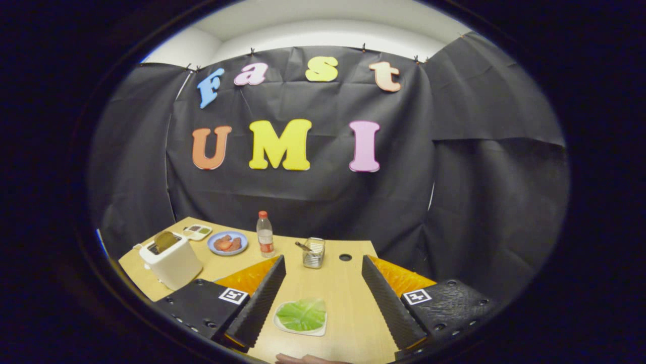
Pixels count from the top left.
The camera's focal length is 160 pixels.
How far back is the surface at (231, 94) relative to the surface at (264, 220), as seen by the camera?
I'd say 0.183 m.

Based on this photo, what's the distance between the surface at (334, 218) and the surface at (424, 152)?
Approximately 0.666 m.

Guess how far the surface at (250, 99) is from the lens.
The depth is 0.764 m.

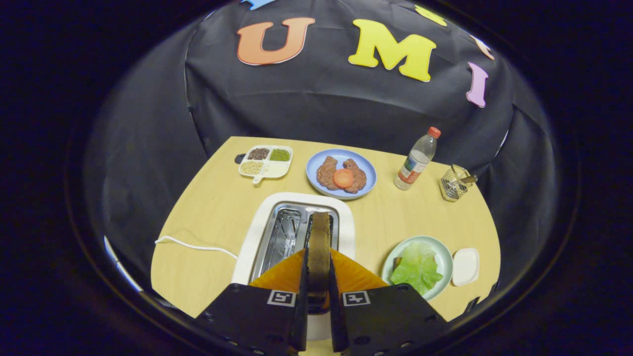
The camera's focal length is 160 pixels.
How far back is the surface at (426, 214) relative to the surface at (275, 273), as seen by the camera?
I'd say 0.295 m.

Based on this photo, what's the distance between the surface at (221, 231) and the toaster seen at (257, 232)?
Approximately 0.216 m.

Guess how far the toaster seen at (257, 232) is from the lens.
The depth is 0.147 m.

